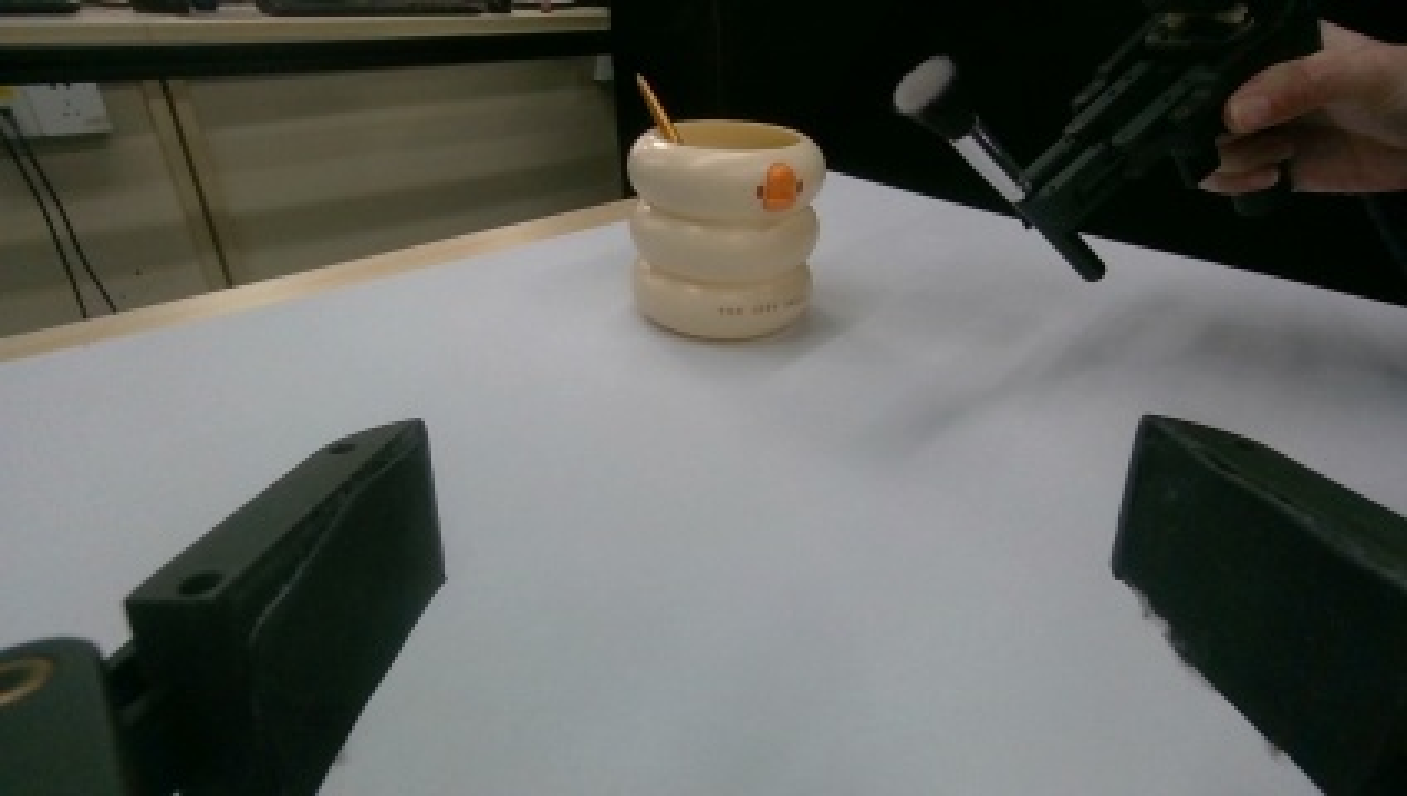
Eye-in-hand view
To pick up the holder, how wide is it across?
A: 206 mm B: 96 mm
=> B
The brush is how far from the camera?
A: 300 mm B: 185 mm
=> A
